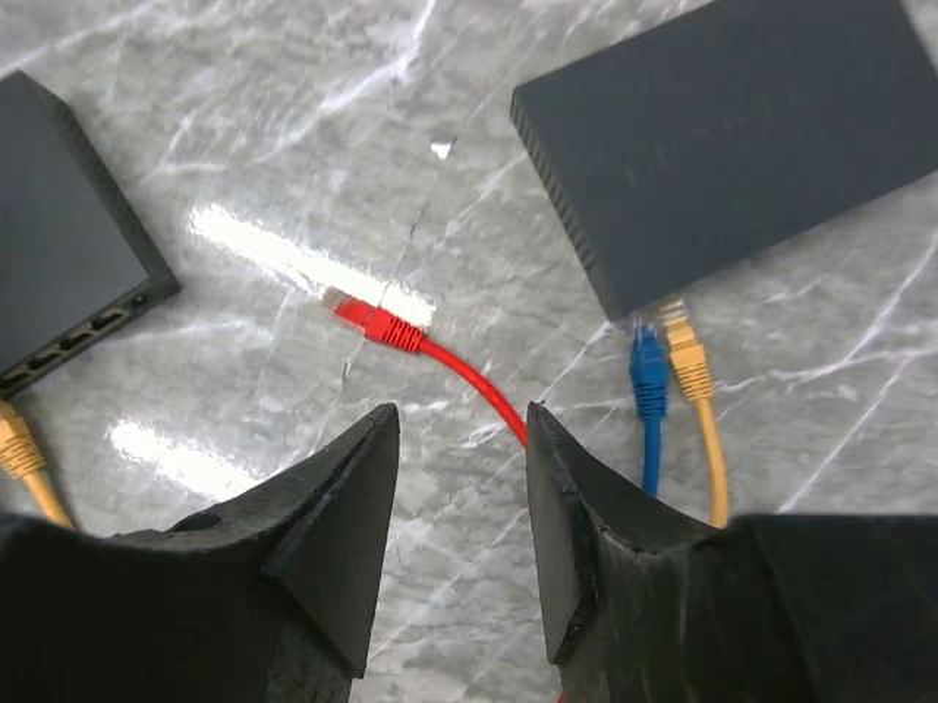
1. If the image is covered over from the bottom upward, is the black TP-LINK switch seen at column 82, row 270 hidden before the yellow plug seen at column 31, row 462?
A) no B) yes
A
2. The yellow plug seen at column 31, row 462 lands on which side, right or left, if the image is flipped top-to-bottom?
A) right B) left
B
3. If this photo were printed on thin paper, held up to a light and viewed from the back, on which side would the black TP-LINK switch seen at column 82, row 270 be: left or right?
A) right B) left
A
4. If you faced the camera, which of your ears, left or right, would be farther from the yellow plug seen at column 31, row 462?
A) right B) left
B
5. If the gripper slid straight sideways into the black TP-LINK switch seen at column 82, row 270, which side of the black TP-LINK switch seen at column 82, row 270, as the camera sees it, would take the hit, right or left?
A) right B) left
A
